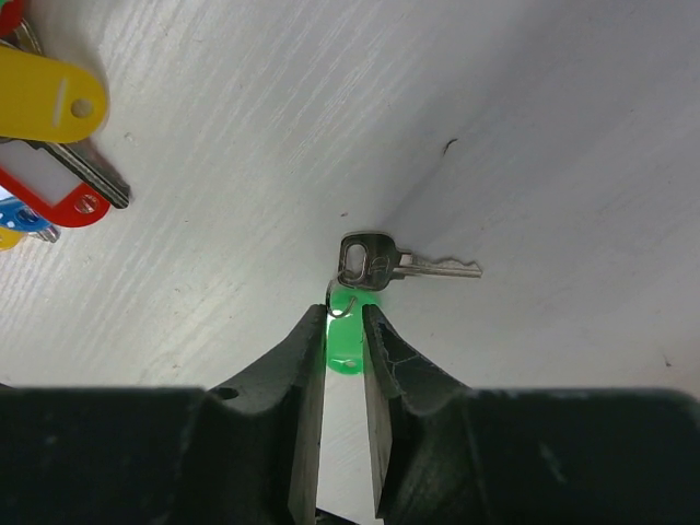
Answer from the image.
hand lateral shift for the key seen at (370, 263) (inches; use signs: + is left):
-0.4
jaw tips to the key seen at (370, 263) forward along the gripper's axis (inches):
0.6
